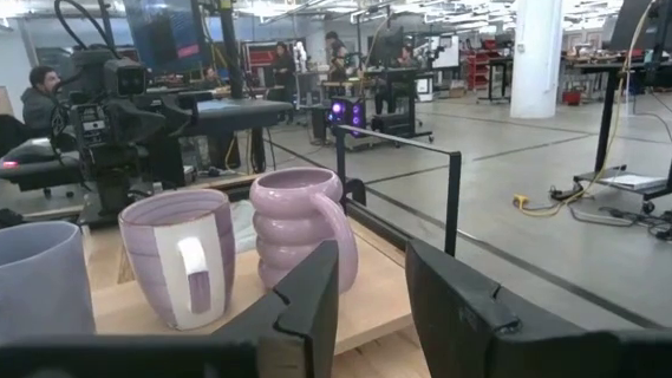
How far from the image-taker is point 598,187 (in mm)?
3040

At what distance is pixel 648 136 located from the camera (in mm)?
4214

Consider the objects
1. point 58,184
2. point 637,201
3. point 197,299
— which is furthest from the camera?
point 637,201

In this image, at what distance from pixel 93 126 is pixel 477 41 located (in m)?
5.873

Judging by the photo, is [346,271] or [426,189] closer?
[346,271]

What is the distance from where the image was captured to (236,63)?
57.16 inches

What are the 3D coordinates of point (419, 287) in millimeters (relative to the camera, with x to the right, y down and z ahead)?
(20, 23, 91)

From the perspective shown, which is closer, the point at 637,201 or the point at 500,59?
the point at 637,201

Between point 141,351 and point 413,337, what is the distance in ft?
1.201

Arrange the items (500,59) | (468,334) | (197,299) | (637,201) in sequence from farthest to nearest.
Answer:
(500,59)
(637,201)
(197,299)
(468,334)

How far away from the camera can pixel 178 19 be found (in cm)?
88.5

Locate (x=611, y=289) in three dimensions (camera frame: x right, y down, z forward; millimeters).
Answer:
(1289, 473, 1784)

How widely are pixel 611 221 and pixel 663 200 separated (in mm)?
587

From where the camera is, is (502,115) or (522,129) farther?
(502,115)

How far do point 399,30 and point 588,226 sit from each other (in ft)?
10.352

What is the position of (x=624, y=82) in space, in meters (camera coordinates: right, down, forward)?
(1.968, -0.730, 2.597)

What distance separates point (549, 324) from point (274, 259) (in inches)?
12.06

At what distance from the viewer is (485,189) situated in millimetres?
3165

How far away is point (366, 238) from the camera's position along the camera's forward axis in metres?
0.570

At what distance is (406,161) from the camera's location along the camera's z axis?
412.0 cm

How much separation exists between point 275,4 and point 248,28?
0.459m

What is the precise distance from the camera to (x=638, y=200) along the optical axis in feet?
9.075

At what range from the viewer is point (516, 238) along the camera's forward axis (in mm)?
2347
